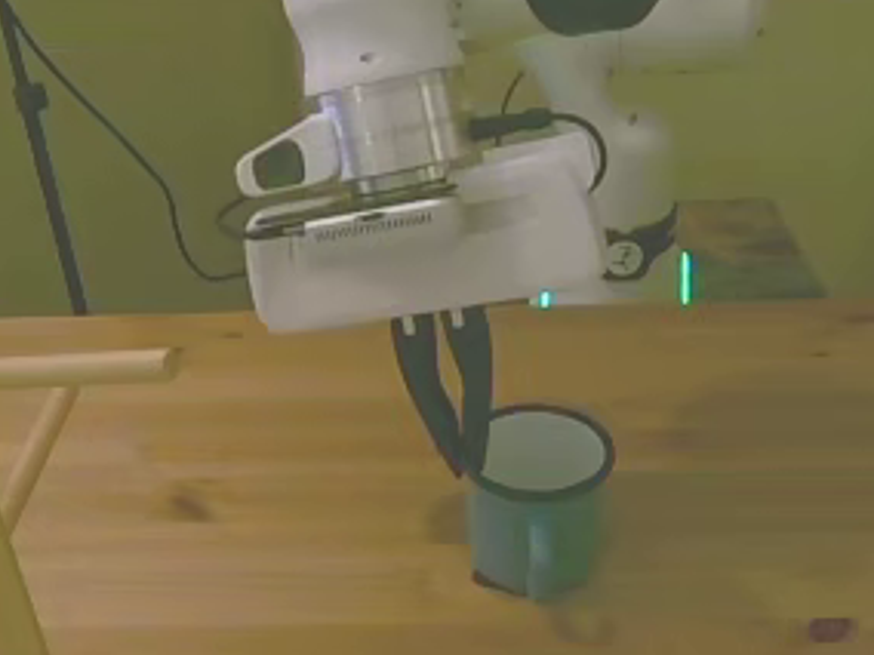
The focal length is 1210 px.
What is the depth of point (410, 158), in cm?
61.3
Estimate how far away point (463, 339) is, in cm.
66.7
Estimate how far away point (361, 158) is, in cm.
61.6
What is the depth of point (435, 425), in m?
0.687
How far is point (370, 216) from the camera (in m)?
0.654
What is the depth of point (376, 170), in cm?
61.6
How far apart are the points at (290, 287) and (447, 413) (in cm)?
11.3
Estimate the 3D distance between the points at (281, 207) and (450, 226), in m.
0.092
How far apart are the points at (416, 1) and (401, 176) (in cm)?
8.7
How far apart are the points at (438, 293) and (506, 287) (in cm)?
3.8
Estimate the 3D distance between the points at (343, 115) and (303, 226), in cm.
7.5
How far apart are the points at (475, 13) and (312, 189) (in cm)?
13.0
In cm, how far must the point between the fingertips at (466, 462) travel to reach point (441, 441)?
2.3
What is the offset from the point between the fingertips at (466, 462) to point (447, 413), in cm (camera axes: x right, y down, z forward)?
-1.1, -2.9, -1.6
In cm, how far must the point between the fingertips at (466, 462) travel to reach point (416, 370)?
6.4
